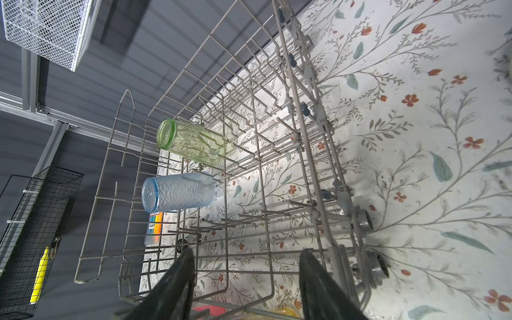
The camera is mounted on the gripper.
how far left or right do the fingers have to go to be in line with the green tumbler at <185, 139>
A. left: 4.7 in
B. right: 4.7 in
A.
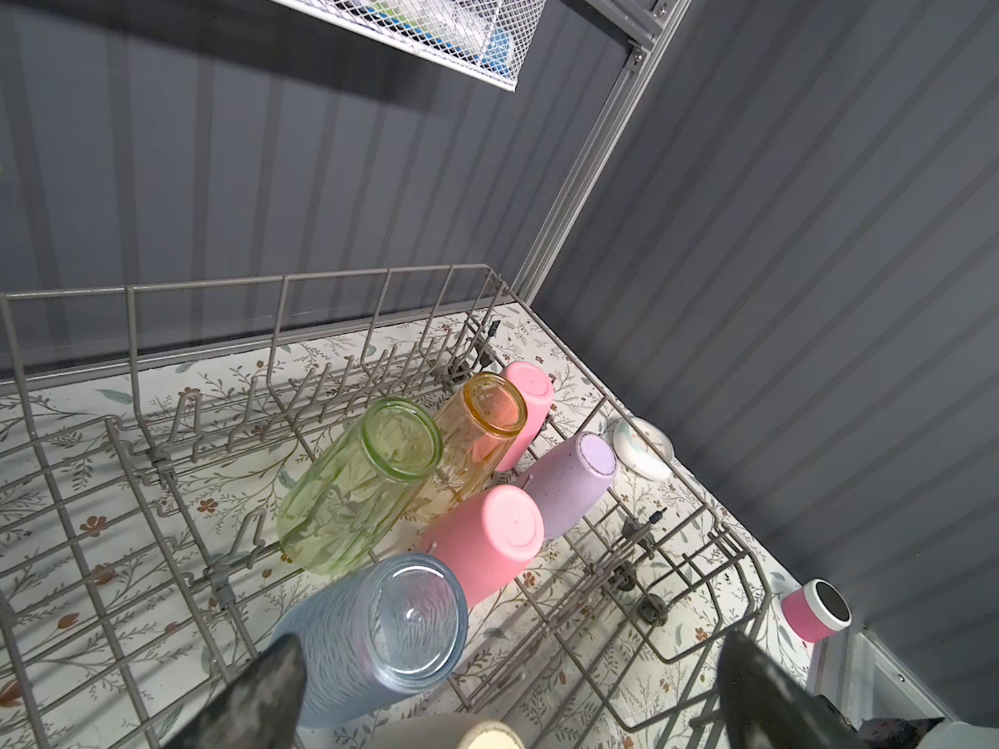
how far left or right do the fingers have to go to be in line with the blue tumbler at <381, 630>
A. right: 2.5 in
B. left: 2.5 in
B.
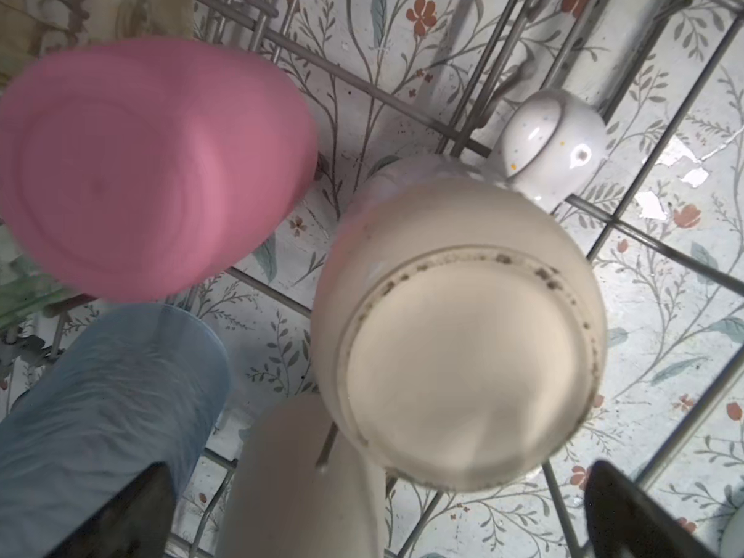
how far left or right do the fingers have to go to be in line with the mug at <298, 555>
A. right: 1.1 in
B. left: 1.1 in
B.
